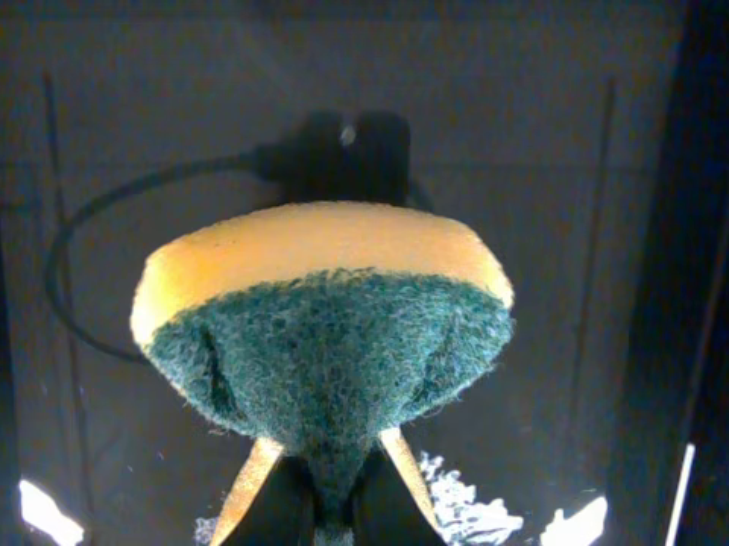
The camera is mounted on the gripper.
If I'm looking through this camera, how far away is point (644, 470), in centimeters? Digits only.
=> 12.2
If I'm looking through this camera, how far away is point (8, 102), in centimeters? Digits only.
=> 9.8
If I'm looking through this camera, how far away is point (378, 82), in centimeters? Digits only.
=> 10.2
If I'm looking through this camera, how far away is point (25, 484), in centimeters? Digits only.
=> 11.5
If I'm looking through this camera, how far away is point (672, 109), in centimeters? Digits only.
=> 10.5
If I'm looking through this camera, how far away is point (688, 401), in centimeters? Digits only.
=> 11.7
